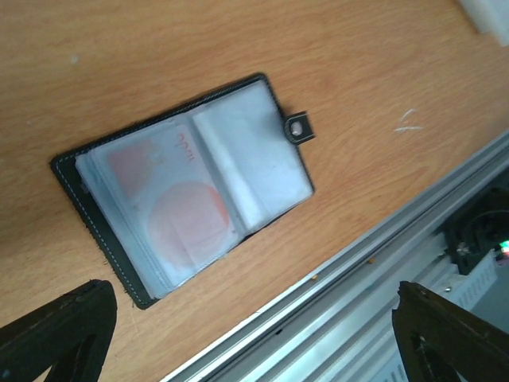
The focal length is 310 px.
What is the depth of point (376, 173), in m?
0.300
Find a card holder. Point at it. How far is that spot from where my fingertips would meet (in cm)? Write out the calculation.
Where the fingertips would meet: pixel (254, 299), depth ≈ 9.5 cm
Card holder: pixel (169, 191), depth ≈ 19.0 cm
Ahead = object depth − fingertip depth = 19.0 − 9.5 = 9.5 cm
Right of the fingertips ≈ -5.1 cm
Down from the fingertips ≈ -3.2 cm
Straight-line distance = √(ahead² + right² + down²) = √(9.5² + (-5.1)² + (-3.2)²) = 11.2 cm
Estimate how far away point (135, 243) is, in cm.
18.1
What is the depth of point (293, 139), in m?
0.215
